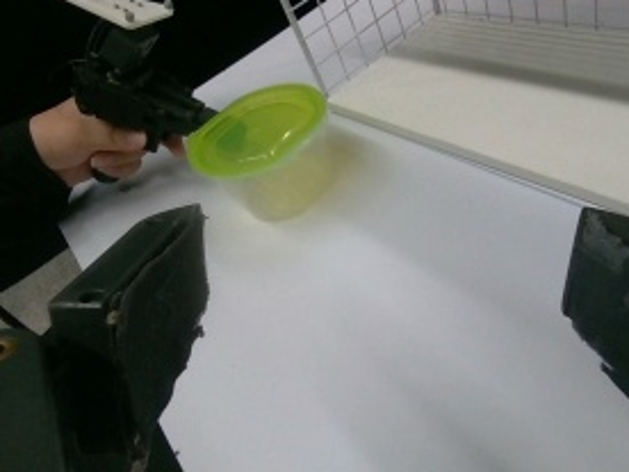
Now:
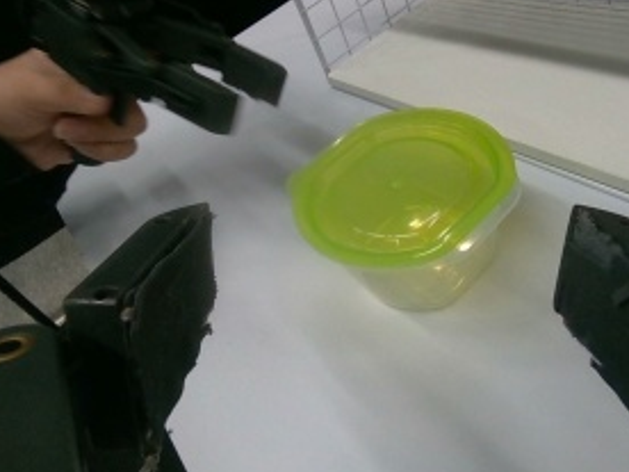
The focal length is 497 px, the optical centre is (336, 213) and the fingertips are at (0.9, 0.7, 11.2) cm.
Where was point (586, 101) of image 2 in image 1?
[577, 124]
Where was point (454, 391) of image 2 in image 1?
[451, 397]
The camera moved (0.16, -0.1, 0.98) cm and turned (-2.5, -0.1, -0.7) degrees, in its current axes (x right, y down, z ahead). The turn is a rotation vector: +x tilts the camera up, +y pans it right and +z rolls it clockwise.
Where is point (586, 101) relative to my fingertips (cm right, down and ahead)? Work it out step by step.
Same point in image 1: (577, 124)
Lens distortion: small
Without the rotation = (577, 124) rotated by (2.5, 0.1, 0.7) degrees = (581, 104)
Parallax in x = 581 - 586 = -5 px, too small to triangulate
Estimated depth ~ 29.8 cm
Right of the camera = (x - centre x) * depth / focal length = (586 - 336) * 29.8 / 497 = 15.0 cm
Down from the camera = (y - centre y) * depth / focal length = (101 - 213) * 29.8 / 497 = -6.7 cm
Offset = (right, down, depth) - fingertips = (15.0, -6.7, 29.8) - (0.9, 0.7, 11.2) = (14.1, -7.4, 18.6) cm
Between the fingers? no
